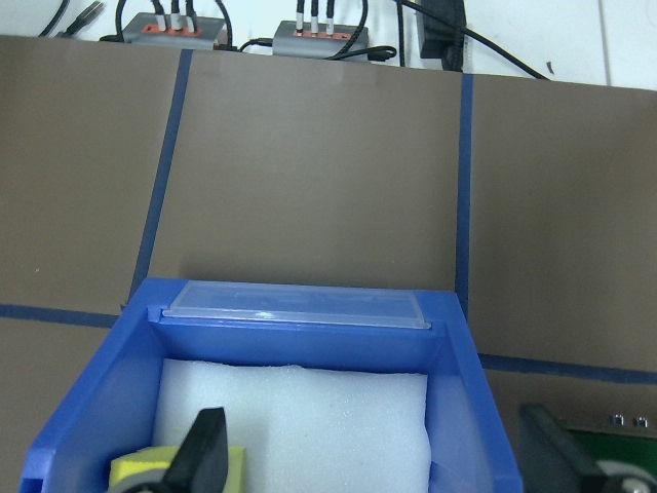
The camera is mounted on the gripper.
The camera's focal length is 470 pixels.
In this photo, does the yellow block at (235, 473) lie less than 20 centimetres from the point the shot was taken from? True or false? false
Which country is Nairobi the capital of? Nairobi is the capital of Kenya.
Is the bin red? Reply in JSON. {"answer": "no"}
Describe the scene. A blue bin with a white padded bottom sits on a brown surface marked with strips of blue tape, and a yellow object is in its lower left corner. Dark gripper fingers show at the bottom edge of the view. Behind the brown surface are grey devices with black cables plugged into them, on a white surface.
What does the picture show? It shows a blue bin with white padding and a yellow object inside, seen from a gripper's camera above a brown surface with blue tape lines.
